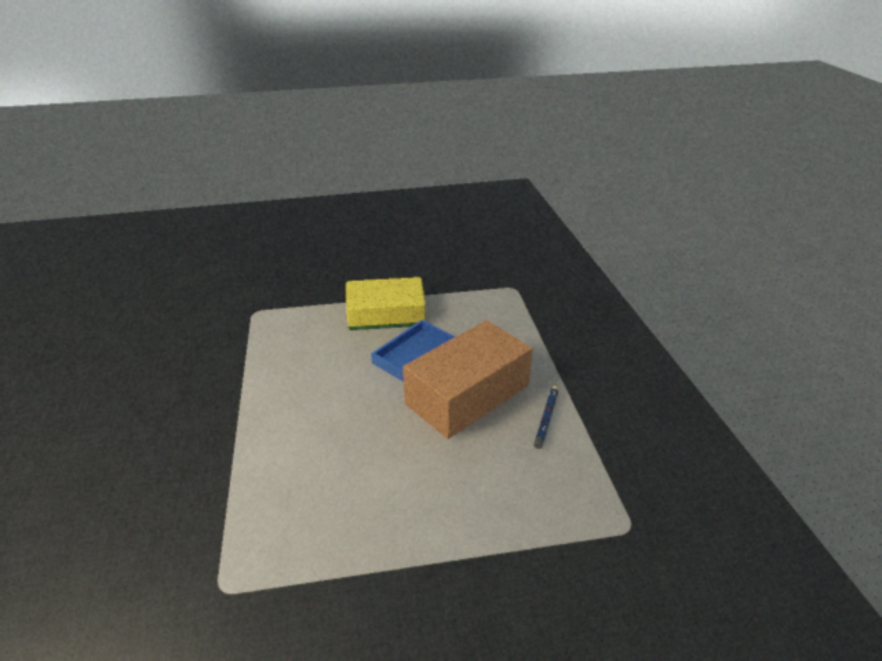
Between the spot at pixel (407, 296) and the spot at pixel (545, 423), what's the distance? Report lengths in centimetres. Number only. 27.0
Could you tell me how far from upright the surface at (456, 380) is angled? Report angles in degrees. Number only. 90
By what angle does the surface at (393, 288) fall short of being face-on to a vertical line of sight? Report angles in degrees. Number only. 0
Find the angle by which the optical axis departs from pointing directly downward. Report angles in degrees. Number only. 53
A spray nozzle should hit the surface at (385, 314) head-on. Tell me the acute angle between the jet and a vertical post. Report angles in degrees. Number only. 89
